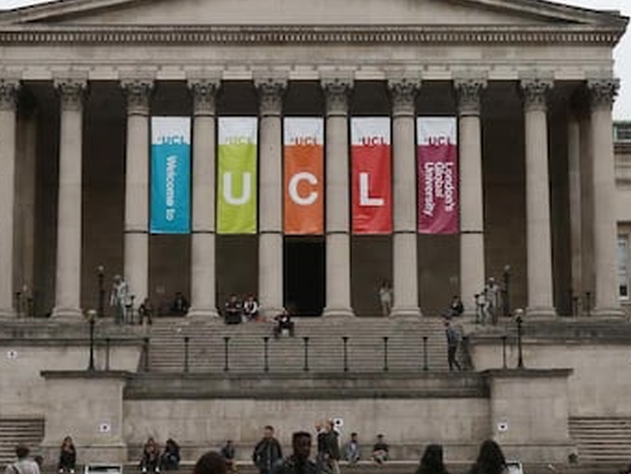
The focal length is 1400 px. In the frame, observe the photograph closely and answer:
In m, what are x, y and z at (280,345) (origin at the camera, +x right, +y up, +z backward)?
(-1.16, -3.59, -46.39)

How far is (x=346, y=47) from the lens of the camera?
52.0 m

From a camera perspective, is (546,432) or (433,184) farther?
(433,184)

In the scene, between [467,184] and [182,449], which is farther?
[467,184]

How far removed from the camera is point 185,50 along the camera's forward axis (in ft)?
170

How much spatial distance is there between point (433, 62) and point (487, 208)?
10.8 metres

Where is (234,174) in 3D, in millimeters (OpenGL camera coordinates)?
(-2863, 2181, -49240)

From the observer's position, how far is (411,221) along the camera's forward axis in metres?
50.7

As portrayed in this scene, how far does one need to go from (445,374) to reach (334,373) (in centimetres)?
319

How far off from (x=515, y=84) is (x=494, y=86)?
78 cm

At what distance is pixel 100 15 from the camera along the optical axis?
52.2m

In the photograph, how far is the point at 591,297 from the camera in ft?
173

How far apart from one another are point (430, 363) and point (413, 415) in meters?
6.75

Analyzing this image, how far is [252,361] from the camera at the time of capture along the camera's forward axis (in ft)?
148

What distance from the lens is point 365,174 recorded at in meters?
49.1

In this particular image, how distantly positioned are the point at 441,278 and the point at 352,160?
11.5 meters

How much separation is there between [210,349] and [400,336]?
21.7ft

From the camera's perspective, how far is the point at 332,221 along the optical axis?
50436 mm

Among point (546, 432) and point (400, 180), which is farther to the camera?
point (400, 180)

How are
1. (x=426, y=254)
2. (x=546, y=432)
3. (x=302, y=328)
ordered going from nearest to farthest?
1. (x=546, y=432)
2. (x=302, y=328)
3. (x=426, y=254)

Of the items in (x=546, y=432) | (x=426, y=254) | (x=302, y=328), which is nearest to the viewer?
(x=546, y=432)

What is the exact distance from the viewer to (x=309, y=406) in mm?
39050

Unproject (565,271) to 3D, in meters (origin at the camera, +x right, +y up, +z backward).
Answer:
(10.42, -1.43, -58.42)
